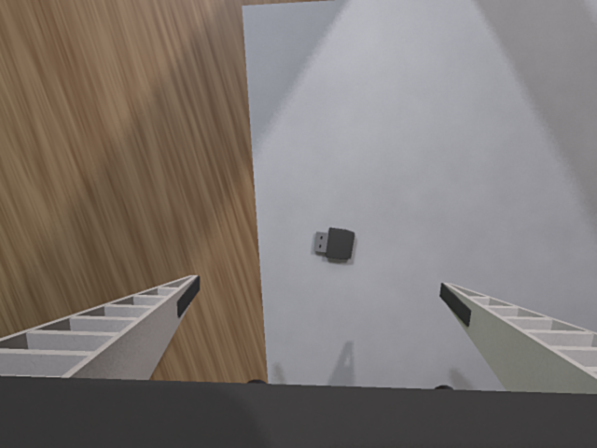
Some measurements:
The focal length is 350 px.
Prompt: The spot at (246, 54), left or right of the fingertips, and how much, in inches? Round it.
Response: left: 2

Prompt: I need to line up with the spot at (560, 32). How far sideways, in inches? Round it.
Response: right: 6

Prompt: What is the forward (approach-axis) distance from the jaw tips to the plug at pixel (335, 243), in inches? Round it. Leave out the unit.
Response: 3

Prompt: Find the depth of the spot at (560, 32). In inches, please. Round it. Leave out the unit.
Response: 9

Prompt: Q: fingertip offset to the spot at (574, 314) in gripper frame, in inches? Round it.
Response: right: 8, down: 2, forward: 4

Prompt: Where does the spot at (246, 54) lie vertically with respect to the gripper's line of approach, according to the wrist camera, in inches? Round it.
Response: up: 5

